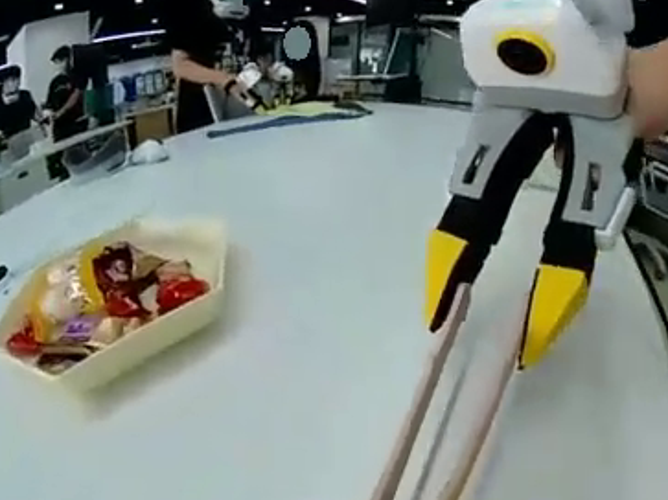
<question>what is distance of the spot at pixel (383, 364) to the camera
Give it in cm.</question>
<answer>Roughly 20.5 centimetres.</answer>
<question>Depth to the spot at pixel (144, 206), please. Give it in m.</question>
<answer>It's about 0.498 metres away.</answer>
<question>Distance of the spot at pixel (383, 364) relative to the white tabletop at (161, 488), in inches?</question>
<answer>~5.2 inches</answer>
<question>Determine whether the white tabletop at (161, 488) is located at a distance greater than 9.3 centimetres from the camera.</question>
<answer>Yep</answer>
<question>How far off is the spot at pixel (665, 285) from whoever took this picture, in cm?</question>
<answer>169.8 centimetres.</answer>
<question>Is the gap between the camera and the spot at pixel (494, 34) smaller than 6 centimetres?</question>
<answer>Nope</answer>
